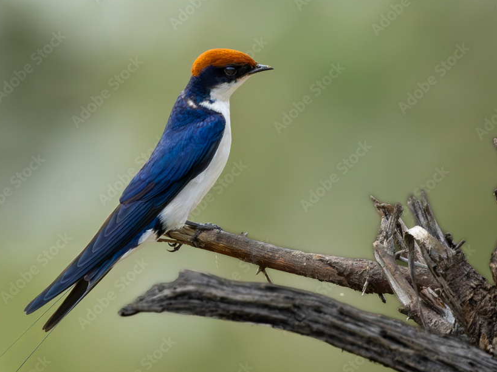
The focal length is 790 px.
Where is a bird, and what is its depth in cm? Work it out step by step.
Location: (163, 177)
Opposite edges: (48, 330), (250, 58)
Span in the image = sqrt((250 - 48)^2 + (330 - 58)^2) = 339 px
Physical span ≈ 13.5 cm
Depth = focal length * physical span / span in the image = 790 * 13.5 / 339 = 31.5 cm
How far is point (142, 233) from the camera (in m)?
0.31
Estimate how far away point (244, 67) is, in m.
0.32
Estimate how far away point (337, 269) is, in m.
0.29
